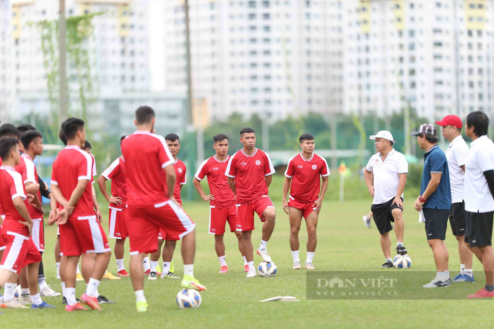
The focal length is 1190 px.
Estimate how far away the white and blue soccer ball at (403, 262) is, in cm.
2015.6
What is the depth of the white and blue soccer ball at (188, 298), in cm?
1390.6
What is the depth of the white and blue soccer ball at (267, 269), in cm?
1914.1
